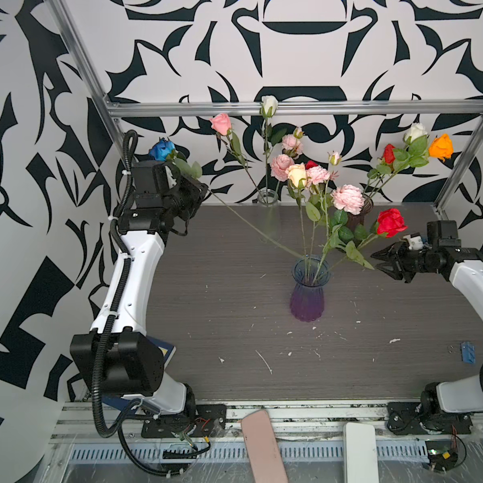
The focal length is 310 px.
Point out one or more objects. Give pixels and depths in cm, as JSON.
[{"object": "pink rose single stem", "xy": [232, 142], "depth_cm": 88.6}, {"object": "clear glass vase", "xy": [269, 213], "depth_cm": 104.7}]
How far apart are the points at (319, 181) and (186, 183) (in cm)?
30.7
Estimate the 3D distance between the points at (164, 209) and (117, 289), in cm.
19.4
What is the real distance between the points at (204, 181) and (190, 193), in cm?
52.5
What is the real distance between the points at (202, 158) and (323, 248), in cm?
62.3
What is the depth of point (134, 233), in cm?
52.4
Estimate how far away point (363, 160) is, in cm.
112.8
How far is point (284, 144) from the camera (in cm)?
93.0
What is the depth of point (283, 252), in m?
0.738
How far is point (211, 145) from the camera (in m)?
1.087
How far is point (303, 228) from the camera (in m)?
0.762
